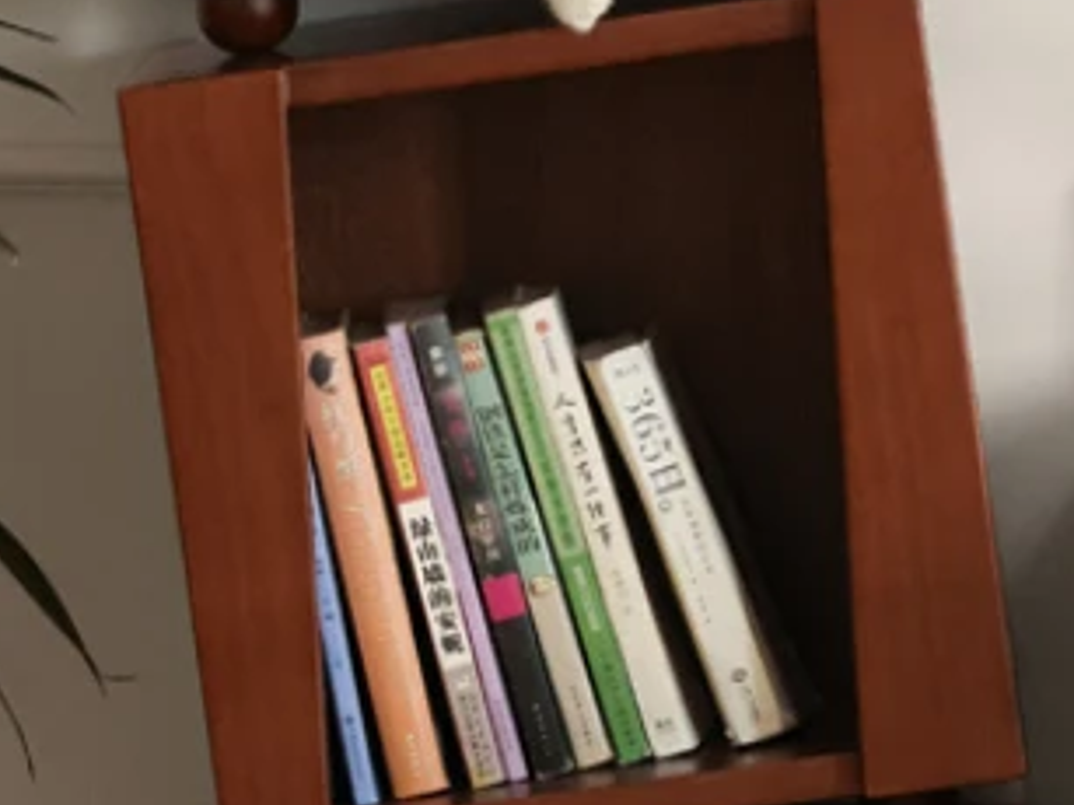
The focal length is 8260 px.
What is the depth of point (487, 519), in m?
4.102
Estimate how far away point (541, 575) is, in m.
4.102
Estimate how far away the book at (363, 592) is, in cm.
409.0
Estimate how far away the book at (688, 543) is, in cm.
410.7
